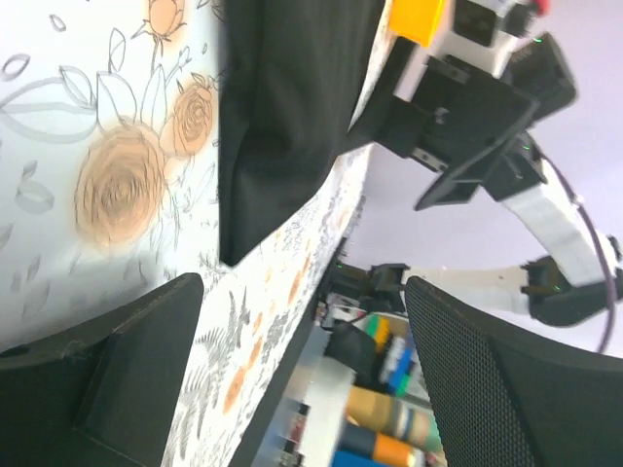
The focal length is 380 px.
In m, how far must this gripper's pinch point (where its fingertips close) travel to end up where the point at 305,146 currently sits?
0.074

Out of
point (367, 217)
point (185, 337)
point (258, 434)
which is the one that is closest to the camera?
point (185, 337)

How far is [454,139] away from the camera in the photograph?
0.361m

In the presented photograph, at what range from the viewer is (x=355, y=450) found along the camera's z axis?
2.740 meters

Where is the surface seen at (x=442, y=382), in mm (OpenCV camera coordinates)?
(40, 42, 110)

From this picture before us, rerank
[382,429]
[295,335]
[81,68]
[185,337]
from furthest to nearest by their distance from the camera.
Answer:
[382,429]
[295,335]
[185,337]
[81,68]

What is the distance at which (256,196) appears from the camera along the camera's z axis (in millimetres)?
196

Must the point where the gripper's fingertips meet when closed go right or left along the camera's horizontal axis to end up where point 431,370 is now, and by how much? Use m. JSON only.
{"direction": "right", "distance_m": 0.042}

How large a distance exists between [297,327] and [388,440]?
2.716 m

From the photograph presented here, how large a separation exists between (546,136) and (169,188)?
84.0cm

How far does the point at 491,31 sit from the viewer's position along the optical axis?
0.306 m

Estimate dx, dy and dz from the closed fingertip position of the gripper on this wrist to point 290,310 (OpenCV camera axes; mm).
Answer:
(-14, 69, 301)

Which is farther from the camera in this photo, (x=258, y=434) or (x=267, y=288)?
(x=258, y=434)

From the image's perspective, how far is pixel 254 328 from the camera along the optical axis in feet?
1.042

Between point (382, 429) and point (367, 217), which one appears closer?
point (367, 217)

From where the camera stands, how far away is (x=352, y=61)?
269mm

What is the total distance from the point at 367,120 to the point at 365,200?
606 mm

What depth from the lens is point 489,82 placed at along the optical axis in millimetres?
317

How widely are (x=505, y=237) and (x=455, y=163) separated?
0.692 meters

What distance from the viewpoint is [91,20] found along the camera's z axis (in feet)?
0.294

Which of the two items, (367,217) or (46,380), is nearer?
(46,380)

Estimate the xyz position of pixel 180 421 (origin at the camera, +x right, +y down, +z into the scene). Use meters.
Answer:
(-0.071, 0.107, 0.218)

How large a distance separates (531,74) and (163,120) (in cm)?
36.6

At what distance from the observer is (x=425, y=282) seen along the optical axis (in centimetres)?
13.4

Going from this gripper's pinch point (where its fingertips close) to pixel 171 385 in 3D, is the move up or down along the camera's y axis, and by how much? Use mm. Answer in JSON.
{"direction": "down", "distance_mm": 29}

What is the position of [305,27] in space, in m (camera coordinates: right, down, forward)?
(0.001, -0.082, 0.149)
